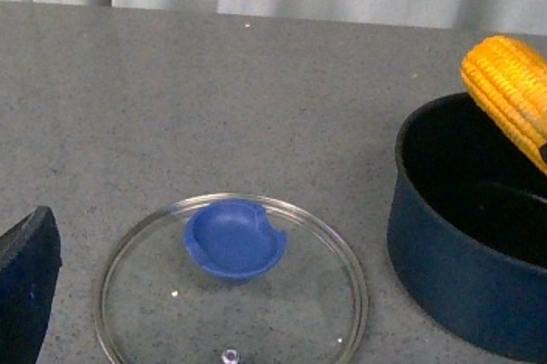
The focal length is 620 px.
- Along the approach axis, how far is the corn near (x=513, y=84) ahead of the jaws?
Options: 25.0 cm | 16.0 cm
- 25.0 cm
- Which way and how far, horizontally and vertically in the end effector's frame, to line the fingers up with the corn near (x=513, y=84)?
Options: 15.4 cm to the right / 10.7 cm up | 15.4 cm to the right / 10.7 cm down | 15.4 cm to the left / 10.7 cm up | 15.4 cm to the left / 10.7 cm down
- 15.4 cm to the right / 10.7 cm down
